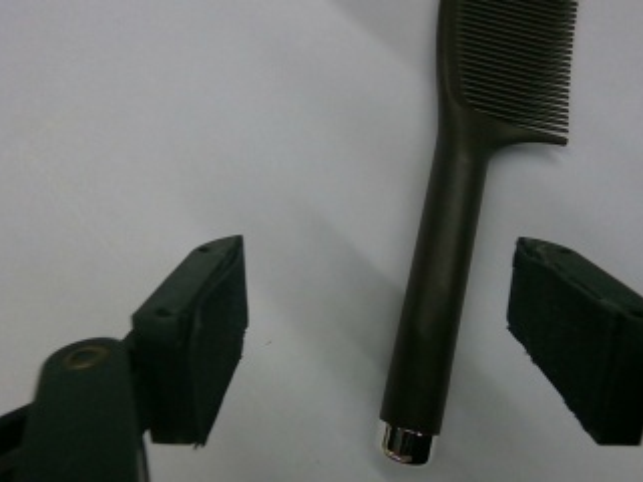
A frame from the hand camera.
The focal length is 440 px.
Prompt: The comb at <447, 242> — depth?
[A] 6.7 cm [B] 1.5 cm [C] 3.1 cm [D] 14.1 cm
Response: [D] 14.1 cm

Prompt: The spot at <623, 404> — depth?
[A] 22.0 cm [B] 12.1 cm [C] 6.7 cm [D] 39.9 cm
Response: [C] 6.7 cm

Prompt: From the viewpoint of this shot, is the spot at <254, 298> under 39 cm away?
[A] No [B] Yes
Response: [B] Yes

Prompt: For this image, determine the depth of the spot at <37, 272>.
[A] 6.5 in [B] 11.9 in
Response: [A] 6.5 in

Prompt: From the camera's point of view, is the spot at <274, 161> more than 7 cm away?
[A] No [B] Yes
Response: [B] Yes

